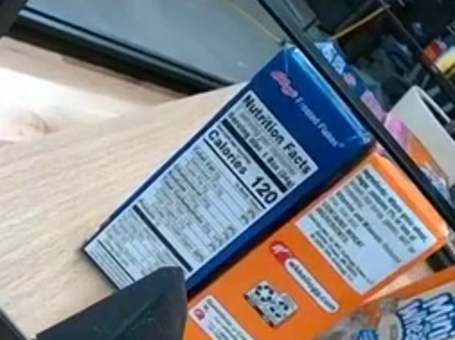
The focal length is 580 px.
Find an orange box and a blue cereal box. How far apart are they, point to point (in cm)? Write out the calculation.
Orange box: at (369, 229), depth: about 19.4 cm
Blue cereal box: at (285, 139), depth: about 18.9 cm
Difference across the image: about 4.1 cm
Depth difference = 19.4 - 18.9 = 0.5 cm
Total distance = sqrt(difference across the image^2 + depth difference^2) = sqrt(4.1^2 + 0.5^2) = 4.1 cm
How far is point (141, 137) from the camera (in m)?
0.329
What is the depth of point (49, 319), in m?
0.203
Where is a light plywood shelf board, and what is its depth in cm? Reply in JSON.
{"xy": [13, 202], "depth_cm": 22.8}
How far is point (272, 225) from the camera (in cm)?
20.5
